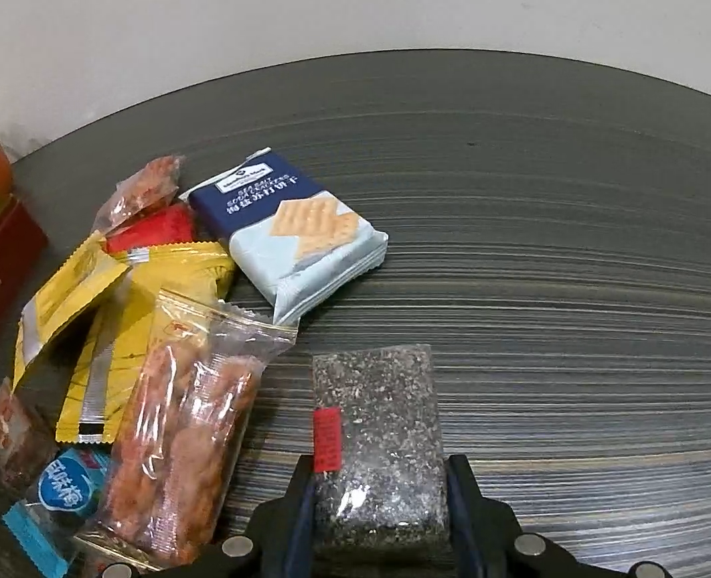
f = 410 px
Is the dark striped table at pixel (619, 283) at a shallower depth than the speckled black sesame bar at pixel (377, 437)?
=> no
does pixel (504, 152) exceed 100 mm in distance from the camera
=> yes
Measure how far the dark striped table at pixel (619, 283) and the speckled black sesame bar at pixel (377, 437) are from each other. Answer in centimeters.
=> 13 cm
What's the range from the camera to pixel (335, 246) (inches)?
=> 6 in
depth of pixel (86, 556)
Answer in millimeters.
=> 95 mm
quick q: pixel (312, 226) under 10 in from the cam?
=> yes
